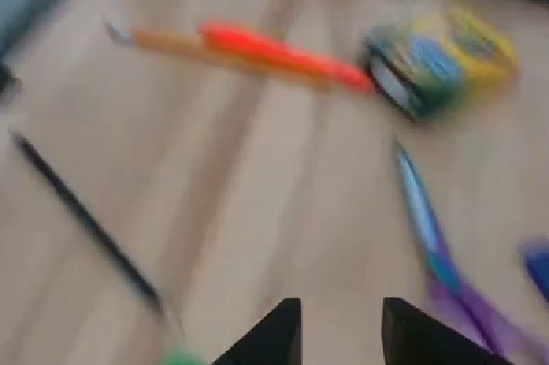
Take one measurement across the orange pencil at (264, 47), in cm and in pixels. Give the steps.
Physical size ≈ 13.6 cm
Edges: (200, 29), (368, 78)
Size in the image = √((368 − 200)² + (78 − 29)²) = 175 px
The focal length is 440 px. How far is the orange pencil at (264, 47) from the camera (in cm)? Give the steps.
Distance from the camera = focal length × physical size ÷ size in the image = 440 × 13.6 ÷ 175 = 34.2 cm
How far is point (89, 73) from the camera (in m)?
0.310
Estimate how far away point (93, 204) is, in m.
0.258
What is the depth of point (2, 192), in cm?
25.6
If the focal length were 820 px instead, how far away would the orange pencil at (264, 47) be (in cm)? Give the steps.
Distance from the camera = focal length × physical size ÷ size in the image = 820 × 13.6 ÷ 175 = 63.7 cm
